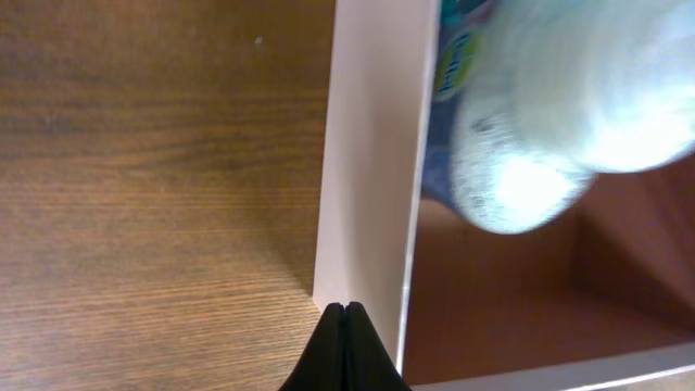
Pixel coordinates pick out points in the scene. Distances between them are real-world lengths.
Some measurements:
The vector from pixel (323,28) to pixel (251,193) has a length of 0.088 m.
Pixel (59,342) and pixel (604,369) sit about 0.231 m from each other.
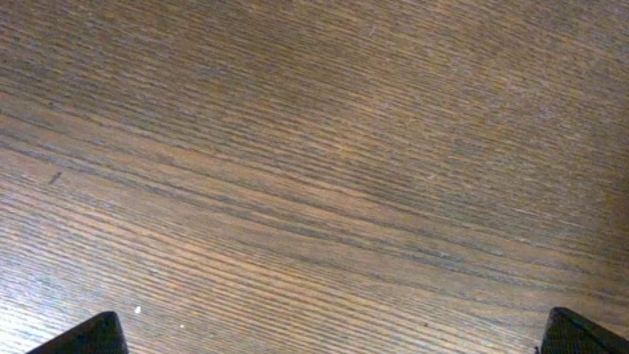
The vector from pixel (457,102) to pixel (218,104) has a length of 0.092 m.
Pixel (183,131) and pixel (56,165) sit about 0.050 m from each other.
